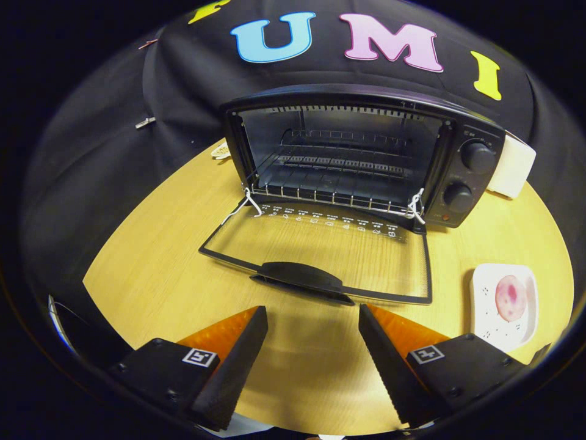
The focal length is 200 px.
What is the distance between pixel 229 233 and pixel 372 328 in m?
0.259

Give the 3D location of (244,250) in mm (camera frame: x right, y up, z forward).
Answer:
(-69, -49, 274)

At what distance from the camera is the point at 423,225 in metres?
0.204

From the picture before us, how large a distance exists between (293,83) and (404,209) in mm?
679

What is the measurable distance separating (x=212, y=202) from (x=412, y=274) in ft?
1.216

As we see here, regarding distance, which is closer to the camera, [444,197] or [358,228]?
[444,197]

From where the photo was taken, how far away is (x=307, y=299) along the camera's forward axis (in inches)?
8.24

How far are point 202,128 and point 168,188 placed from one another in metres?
0.436

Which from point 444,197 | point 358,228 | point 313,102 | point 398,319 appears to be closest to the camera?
point 398,319

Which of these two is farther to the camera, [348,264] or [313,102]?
[348,264]

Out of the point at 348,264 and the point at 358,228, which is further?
the point at 358,228

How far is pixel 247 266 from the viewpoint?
0.675ft

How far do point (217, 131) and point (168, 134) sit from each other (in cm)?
22.5

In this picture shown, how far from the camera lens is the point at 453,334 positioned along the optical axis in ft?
0.430

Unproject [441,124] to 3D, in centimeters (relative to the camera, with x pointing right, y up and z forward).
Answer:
(13.9, 11.0, 13.2)

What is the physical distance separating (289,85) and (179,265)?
0.728 m

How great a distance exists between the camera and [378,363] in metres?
0.078

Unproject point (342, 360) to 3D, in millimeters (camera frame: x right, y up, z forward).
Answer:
(44, -161, 148)

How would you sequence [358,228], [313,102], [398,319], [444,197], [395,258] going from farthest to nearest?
[358,228] → [395,258] → [444,197] → [313,102] → [398,319]

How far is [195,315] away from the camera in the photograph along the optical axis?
0.207m

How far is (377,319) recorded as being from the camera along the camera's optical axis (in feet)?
0.358

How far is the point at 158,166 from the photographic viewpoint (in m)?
0.637

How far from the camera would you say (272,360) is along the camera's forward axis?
0.158 m
